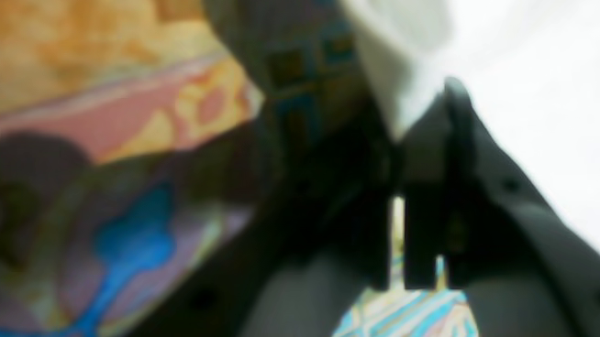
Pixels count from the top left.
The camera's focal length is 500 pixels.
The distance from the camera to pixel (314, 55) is 4.0 in.
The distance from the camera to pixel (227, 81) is 3.9 in.
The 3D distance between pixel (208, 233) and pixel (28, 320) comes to 1.2 in.
